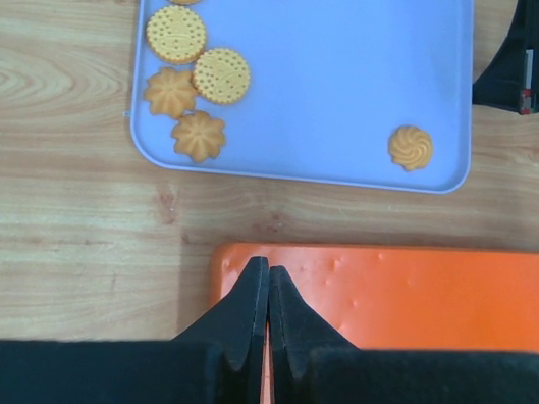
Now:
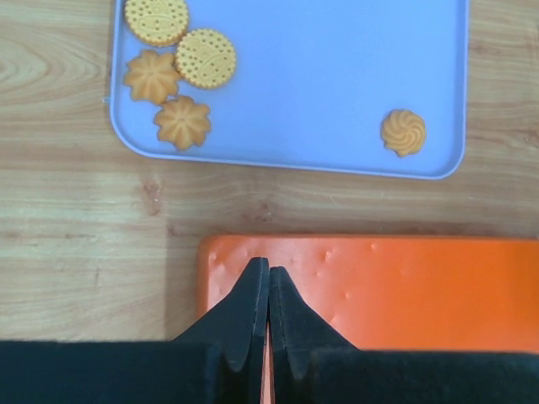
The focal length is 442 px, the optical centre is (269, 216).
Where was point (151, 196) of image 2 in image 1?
[167, 205]
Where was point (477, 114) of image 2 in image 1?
[482, 131]
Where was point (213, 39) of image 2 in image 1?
[229, 57]
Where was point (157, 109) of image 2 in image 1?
[174, 123]
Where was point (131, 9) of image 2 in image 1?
[153, 29]
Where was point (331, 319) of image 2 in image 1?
[339, 327]
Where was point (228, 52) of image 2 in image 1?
[243, 70]
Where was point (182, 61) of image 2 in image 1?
[200, 78]
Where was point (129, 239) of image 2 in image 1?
[146, 246]
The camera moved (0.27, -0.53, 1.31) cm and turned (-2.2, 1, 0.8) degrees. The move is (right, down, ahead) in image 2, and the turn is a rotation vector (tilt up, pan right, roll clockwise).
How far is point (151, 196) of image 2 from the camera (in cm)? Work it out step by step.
Same point in image 1: (167, 205)
Lens distortion: small
Corrected for the turn = (167, 205) rotated by (2.2, -1, -0.8) degrees = (158, 189)
Disparity in x = 158 − 151 = 7 px, too small to triangulate
Depth ≈ 34.4 cm
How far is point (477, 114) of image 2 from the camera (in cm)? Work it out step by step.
Same point in image 1: (482, 131)
Lens distortion: small
Corrected for the turn = (482, 131) rotated by (2.2, -1, -0.8) degrees = (473, 111)
Disparity in x = 473 − 477 = -4 px, too small to triangulate
Depth ≈ 42.1 cm
